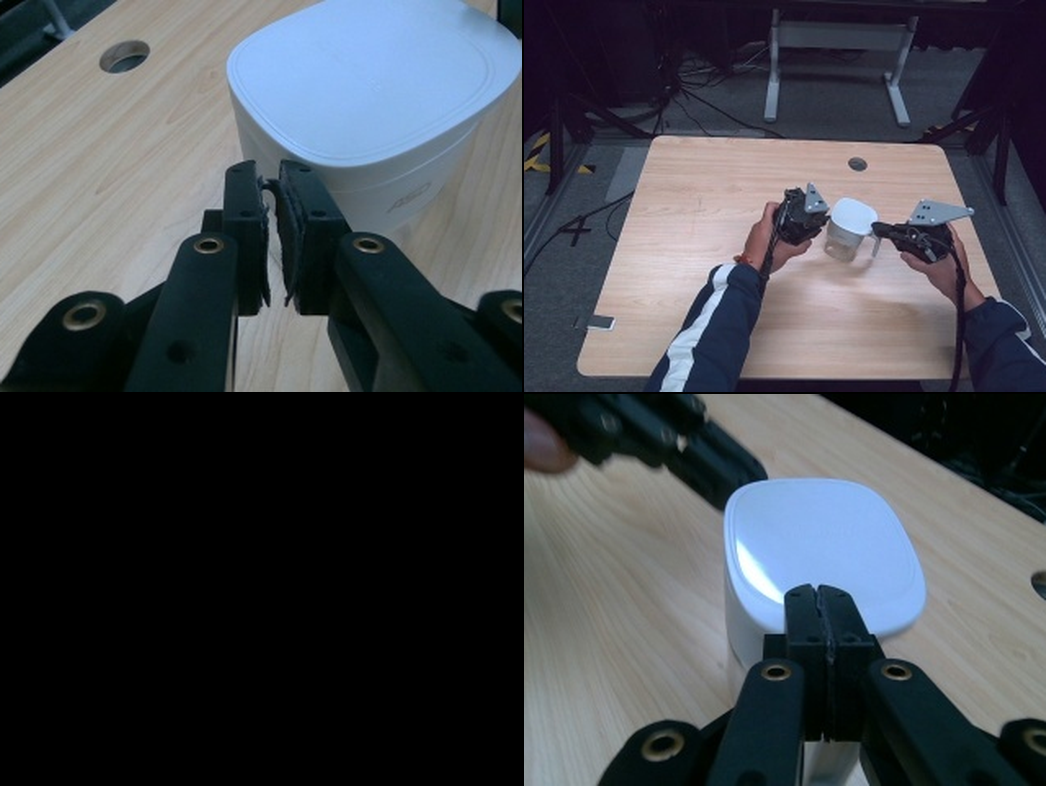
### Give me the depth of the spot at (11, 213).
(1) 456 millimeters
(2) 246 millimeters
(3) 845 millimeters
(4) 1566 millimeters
(2) 246 millimeters

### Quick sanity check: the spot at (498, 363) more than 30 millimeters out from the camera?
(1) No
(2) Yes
(2) Yes

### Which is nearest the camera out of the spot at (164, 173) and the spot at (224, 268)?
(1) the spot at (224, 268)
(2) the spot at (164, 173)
(1) the spot at (224, 268)

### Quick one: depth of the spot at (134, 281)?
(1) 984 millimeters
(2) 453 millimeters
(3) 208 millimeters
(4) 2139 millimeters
(3) 208 millimeters

